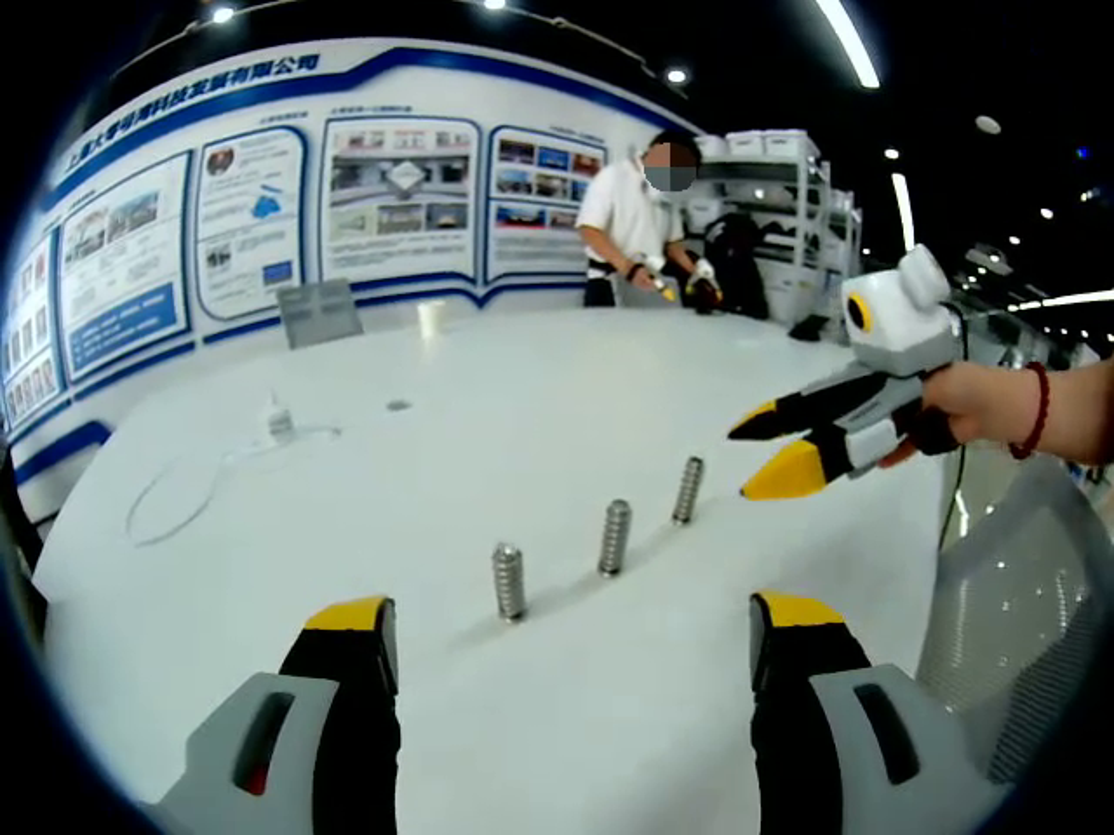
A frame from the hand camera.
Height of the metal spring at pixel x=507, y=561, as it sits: 5.8cm
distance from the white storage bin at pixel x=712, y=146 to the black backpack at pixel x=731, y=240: 79.2cm
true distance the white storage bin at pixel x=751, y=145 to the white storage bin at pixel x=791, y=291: 108.0cm
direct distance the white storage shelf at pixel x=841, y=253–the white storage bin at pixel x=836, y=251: 5.5cm
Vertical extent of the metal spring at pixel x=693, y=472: 5.4cm
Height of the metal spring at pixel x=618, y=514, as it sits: 5.7cm
